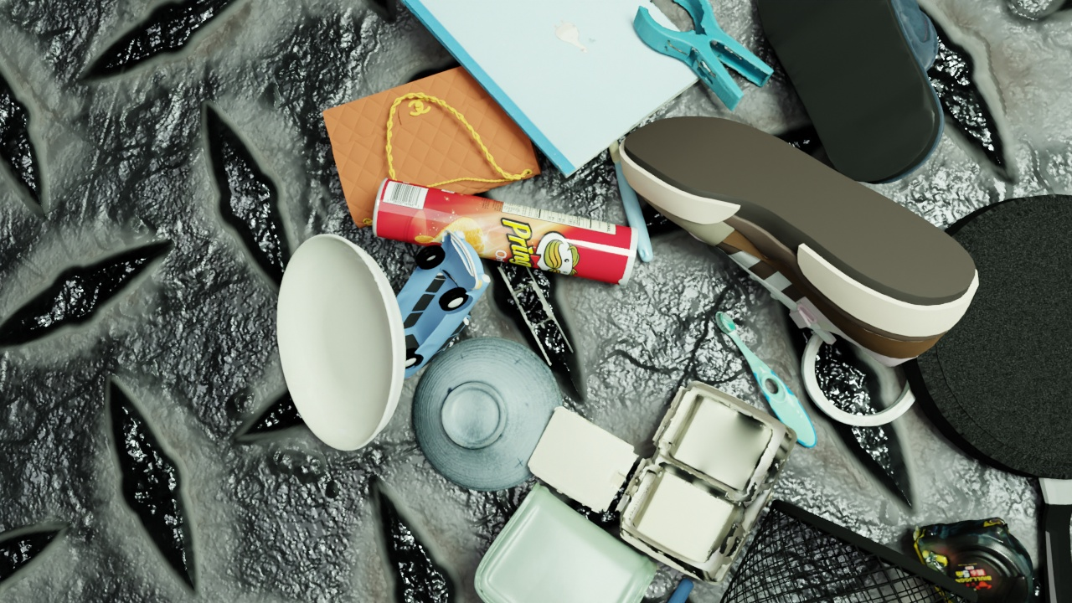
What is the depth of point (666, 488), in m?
0.607
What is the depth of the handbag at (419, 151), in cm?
68.5
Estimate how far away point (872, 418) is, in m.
0.626
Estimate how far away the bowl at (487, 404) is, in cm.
65.4
